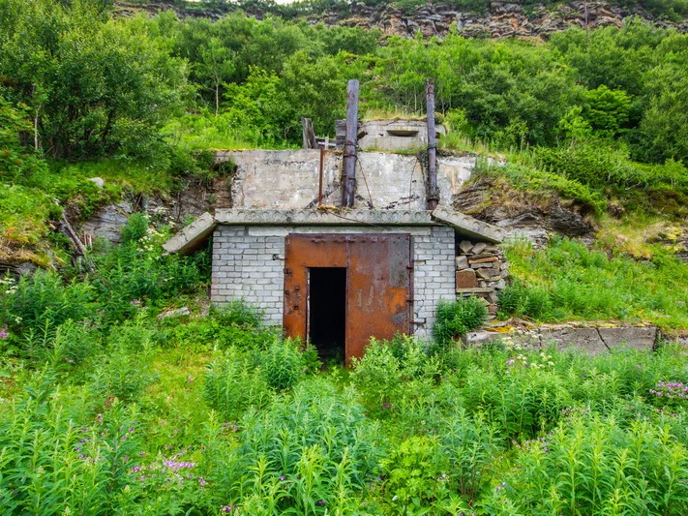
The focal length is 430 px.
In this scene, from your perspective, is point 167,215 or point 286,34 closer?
point 167,215

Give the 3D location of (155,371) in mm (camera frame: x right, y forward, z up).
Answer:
(-2610, 5862, -1564)

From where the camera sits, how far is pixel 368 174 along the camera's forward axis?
42.6ft

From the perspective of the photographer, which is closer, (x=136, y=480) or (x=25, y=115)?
(x=136, y=480)

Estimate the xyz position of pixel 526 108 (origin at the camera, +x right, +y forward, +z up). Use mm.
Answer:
(7276, 17079, 5936)

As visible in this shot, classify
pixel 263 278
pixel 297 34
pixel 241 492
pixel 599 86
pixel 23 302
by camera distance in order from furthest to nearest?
pixel 297 34 > pixel 599 86 > pixel 263 278 > pixel 23 302 > pixel 241 492

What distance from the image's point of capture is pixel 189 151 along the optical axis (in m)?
12.3

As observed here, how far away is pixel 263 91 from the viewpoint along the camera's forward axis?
18097 millimetres

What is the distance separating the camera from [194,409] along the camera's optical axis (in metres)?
5.07

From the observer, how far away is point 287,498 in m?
3.23

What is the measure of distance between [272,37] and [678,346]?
22.5 meters

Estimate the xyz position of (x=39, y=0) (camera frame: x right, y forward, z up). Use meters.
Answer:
(-6.90, 9.57, 5.83)

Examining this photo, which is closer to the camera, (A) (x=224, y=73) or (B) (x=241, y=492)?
(B) (x=241, y=492)

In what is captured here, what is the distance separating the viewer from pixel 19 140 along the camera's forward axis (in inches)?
339

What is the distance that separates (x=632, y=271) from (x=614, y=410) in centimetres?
888

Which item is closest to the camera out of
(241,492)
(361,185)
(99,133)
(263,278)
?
(241,492)

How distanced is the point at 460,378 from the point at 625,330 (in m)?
4.14

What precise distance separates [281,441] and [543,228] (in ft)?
37.5

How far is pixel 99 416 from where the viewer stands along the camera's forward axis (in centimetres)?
408

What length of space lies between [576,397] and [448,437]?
236cm

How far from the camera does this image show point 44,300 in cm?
629

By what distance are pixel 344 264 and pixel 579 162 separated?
10122mm

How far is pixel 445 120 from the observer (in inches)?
645
